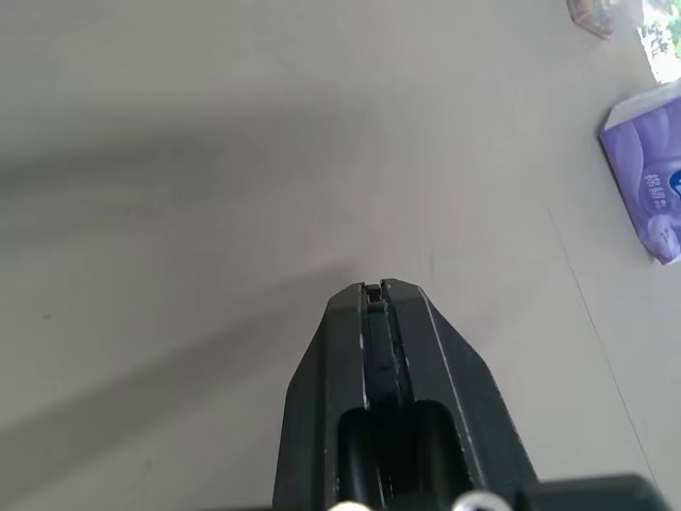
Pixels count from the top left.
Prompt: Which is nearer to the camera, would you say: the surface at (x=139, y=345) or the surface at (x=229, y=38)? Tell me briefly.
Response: The surface at (x=139, y=345) sits closer.

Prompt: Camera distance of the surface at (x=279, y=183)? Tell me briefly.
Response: Close to 11.3 cm.

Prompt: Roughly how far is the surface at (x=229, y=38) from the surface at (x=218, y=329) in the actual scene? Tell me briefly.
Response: Looks like 7.8 cm.

